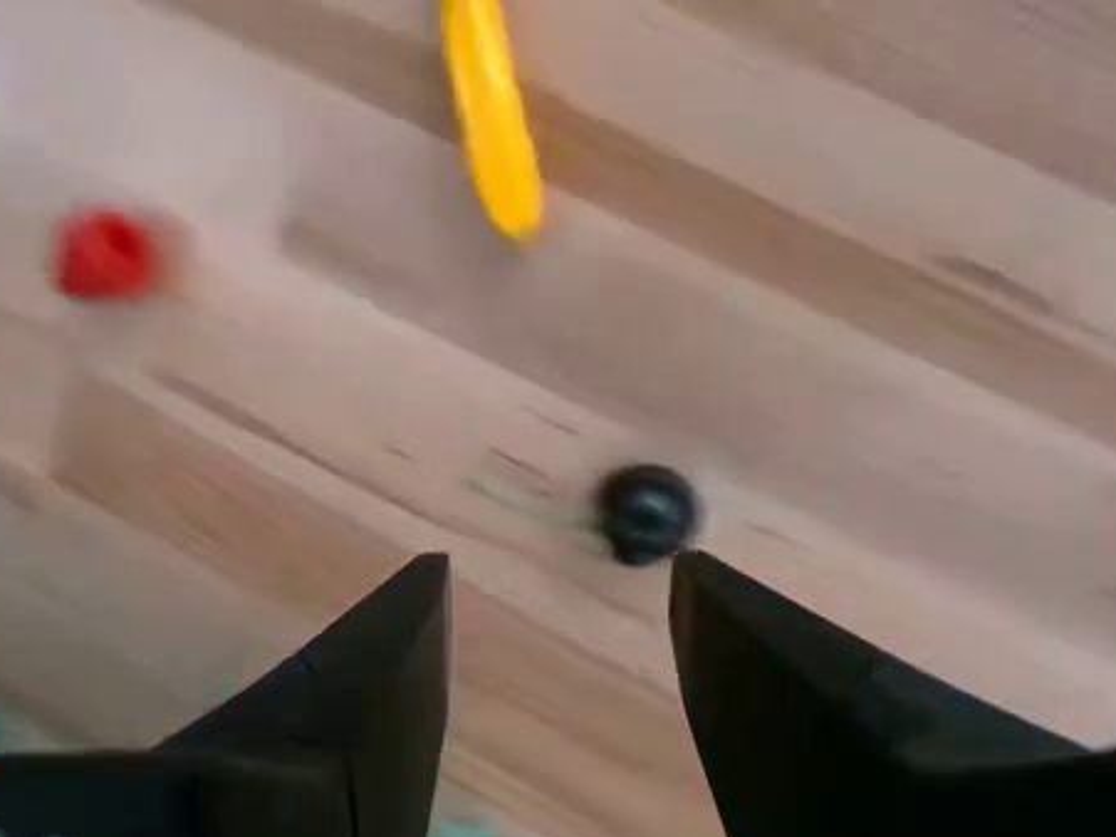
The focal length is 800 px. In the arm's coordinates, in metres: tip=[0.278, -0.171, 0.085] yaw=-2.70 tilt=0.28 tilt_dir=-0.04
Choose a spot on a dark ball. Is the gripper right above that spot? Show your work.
Dark ball: at (647, 506)
Spot straight below the gripper: (631, 440)
Offset right in the image ≈ 0.006 m
Offset up in the image ≈ -0.011 m
Image right, in the arm's axes = (cos(yaw), sin(yaw)) = (cos(-2.70), sin(-2.70)) = (-0.904, -0.427)
Image up, in the arm's axes = (-sin(yaw), cos(yaw)) = (0.427, -0.904)
Move = offset right × image right + offset up × image up = 0.006 × (-0.904, -0.427) + (-0.011) × (0.427, -0.904) = (-0.010, 0.007) m
Goal = tip + move = (0.278, -0.171) + (-0.010, 0.007) = (0.268, -0.164) m
Length of the move = √((-0.010)² + 0.007²) = 0.012 m
Lined up (within 0.02 m)? 0.012 < 0.02, so yes
